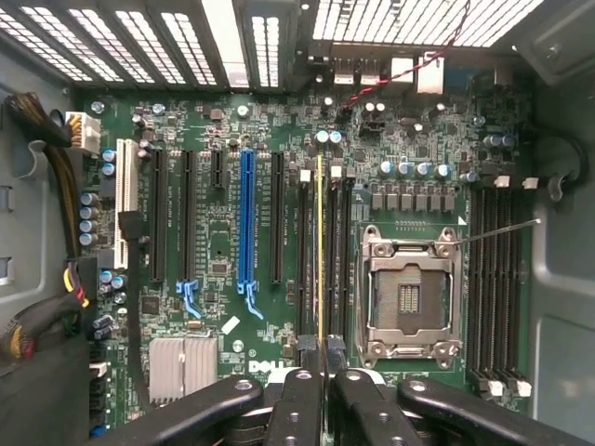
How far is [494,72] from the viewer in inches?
9.53

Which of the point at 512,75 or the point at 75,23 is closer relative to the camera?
the point at 75,23

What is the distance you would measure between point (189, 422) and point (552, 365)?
10.37 inches

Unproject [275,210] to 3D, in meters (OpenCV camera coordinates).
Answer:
(-0.014, -0.012, 0.254)

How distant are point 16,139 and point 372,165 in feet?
0.71

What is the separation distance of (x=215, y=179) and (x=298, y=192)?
0.190ft

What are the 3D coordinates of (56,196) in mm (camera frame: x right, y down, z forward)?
(-156, -20, 236)

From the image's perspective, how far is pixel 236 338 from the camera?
258 millimetres

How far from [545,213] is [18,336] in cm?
33.5

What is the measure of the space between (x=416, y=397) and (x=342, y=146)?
195 mm

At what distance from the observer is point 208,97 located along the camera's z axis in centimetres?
25.6

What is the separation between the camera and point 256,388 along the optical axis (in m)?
0.10

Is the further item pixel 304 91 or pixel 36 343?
pixel 304 91

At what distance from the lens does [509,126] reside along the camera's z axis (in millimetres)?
267

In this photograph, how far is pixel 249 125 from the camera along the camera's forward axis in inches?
10.15

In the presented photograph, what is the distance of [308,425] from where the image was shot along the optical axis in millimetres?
81

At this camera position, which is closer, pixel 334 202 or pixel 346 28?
pixel 346 28

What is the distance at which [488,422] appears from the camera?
8.3 centimetres

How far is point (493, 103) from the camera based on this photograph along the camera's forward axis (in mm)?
266

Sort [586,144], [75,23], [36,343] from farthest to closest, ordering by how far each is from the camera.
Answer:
[586,144]
[36,343]
[75,23]

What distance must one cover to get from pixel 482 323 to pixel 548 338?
0.140 feet

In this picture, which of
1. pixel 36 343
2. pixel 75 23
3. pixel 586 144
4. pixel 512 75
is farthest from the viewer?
pixel 512 75

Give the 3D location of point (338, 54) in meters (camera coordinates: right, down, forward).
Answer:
(0.028, -0.113, 0.237)
